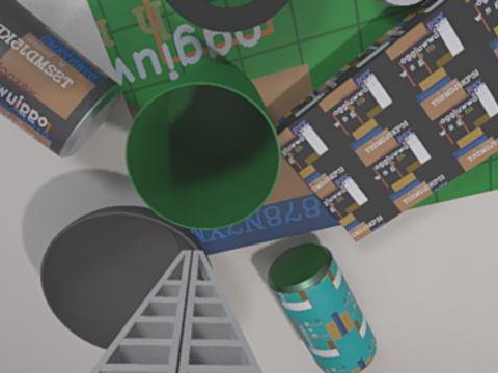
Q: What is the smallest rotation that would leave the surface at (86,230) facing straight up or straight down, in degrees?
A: 53 degrees
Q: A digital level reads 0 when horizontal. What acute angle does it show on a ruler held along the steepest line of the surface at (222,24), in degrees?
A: 0 degrees
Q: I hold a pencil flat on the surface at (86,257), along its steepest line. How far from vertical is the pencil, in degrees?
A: 42 degrees
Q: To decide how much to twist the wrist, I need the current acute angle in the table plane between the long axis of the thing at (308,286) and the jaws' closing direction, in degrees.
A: 60 degrees
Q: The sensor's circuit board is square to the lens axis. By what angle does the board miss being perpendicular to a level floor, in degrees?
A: 67 degrees
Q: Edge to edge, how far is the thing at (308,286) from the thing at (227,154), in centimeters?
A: 11.2 centimeters
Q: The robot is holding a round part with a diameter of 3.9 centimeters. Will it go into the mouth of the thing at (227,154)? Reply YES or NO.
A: YES
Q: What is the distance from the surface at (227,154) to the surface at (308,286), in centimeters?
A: 13.5 centimeters
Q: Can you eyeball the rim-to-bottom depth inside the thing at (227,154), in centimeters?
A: 12.7 centimeters
